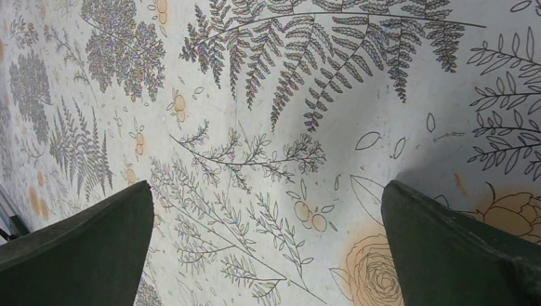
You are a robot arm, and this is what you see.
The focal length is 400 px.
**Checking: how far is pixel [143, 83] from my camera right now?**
269 millimeters.

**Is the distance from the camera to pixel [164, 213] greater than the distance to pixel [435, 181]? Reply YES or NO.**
YES.

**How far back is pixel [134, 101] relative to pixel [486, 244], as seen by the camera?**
195 millimeters.

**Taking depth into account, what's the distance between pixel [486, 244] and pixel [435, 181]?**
55 millimeters.

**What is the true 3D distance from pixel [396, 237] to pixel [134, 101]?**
211 millimeters.

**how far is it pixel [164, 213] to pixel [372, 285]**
161 millimeters.

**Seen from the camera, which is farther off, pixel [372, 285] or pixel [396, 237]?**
Pixel [372, 285].

